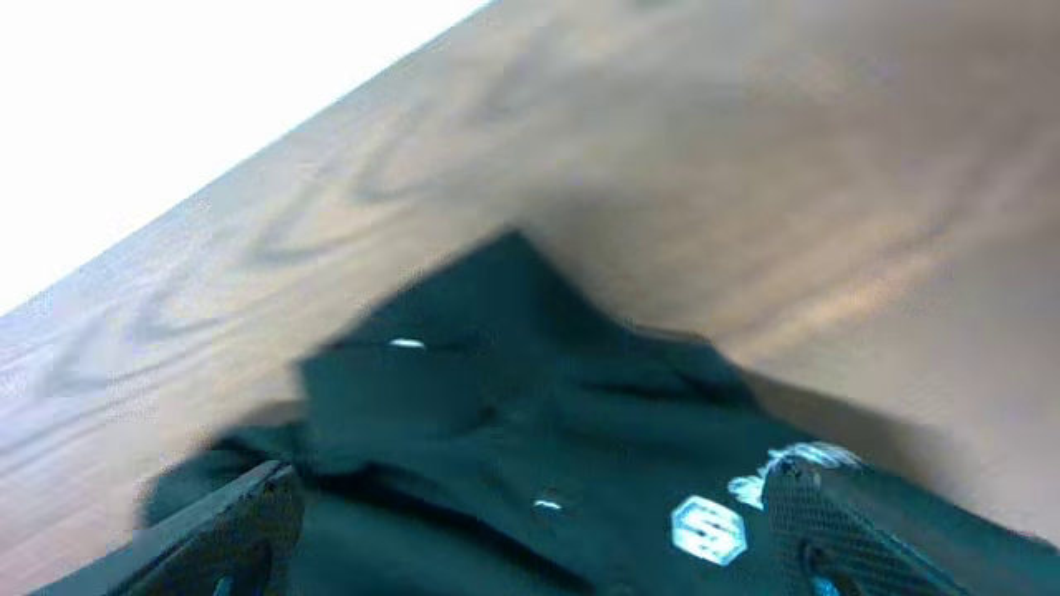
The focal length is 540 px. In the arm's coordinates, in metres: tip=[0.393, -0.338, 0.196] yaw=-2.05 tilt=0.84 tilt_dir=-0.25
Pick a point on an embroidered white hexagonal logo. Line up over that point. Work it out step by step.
Embroidered white hexagonal logo: at (708, 532)
Going straight down, the gripper lands at: (616, 496)
Gap right in the picture ~ 0.037 m
Gap up in the picture ~ -0.013 m
Picture right, in the arm's axes = (cos(yaw), sin(yaw)) = (cos(-2.05), sin(-2.05)) = (-0.461, -0.887)
Picture up, in the arm's axes = (-sin(yaw), cos(yaw)) = (0.887, -0.461)
Move = gap right * picture right + gap up * picture up = 0.037 * (-0.461, -0.887) + (-0.013) * (0.887, -0.461) = (-0.029, -0.027) m
Goal = tip + move = (0.393, -0.338) + (-0.029, -0.027) = (0.364, -0.365) m
Length of the move = sqrt((-0.029)**2 + (-0.027)**2) = 0.040 m
Lined up before moving (within 0.02 m)? 0.040 >= 0.02, so no
